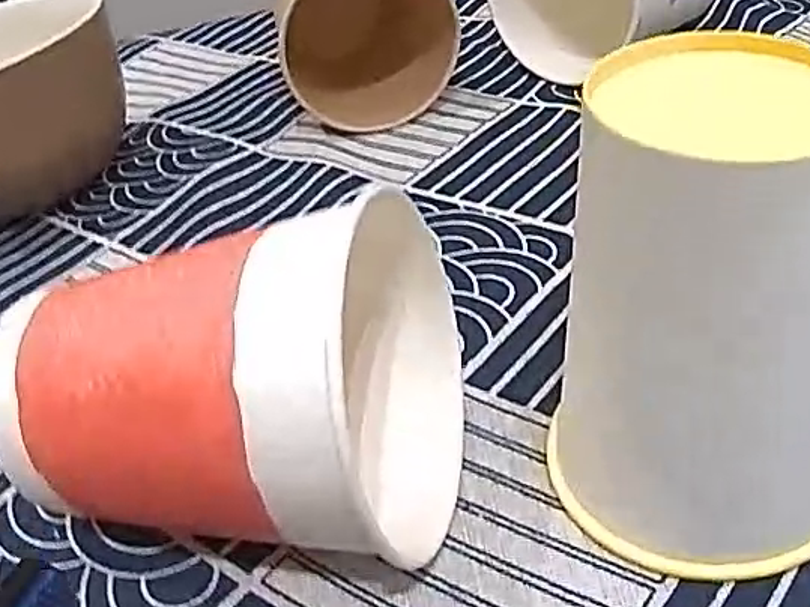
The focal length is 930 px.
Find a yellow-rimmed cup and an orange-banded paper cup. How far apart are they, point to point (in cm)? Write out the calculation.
Yellow-rimmed cup: pixel (728, 235), depth ≈ 14.2 cm
Orange-banded paper cup: pixel (268, 383), depth ≈ 15.6 cm
Offset in the image plane ≈ 7.9 cm
Depth offset = 15.6 - 14.2 = 1.4 cm
Distance = √(offset in the image plane² + depth offset²) = √(7.9² + 1.4²) = 8.0 cm
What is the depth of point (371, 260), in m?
0.187
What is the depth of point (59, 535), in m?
0.210
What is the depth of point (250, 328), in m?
0.160
